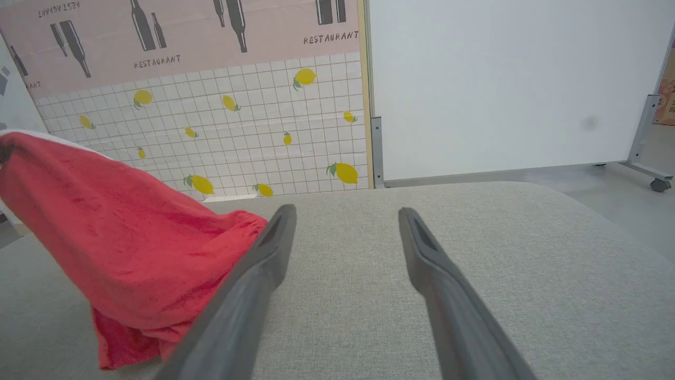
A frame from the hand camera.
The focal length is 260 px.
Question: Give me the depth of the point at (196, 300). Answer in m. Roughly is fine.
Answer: 0.20 metres.

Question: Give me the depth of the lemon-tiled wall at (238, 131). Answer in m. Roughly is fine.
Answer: 0.94 metres.

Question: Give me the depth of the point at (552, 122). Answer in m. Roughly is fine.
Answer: 1.01 metres.

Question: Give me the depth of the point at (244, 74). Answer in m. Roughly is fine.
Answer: 0.85 metres.

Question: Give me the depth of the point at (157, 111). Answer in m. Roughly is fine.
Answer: 0.92 metres.

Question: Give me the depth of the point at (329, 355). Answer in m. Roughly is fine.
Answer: 0.21 metres.

